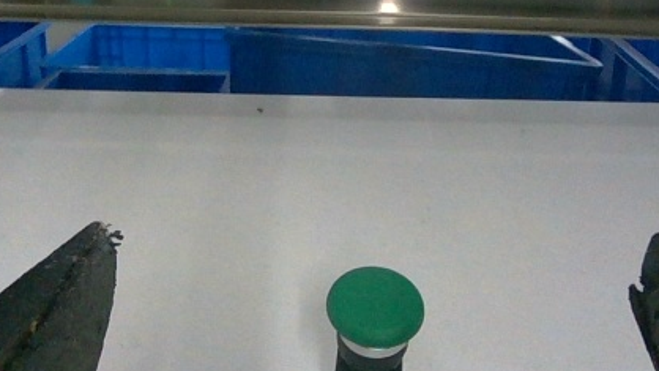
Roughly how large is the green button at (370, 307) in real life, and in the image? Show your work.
Actual span: about 3.7 cm
Edges: (327, 307), (423, 307)
Span in pixels = 423 - 327 = 96 px
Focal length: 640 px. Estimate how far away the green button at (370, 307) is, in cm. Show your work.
Distance from the camera = focal length * actual span / span in pixels = 640 * 3.7 / 96 = 24.7 cm
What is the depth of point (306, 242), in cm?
38.1
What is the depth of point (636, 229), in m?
0.398
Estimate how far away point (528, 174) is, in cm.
44.4
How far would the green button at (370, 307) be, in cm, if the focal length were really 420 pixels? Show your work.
Distance from the camera = focal length * actual span / span in pixels = 420 * 3.7 / 96 = 16.2 cm
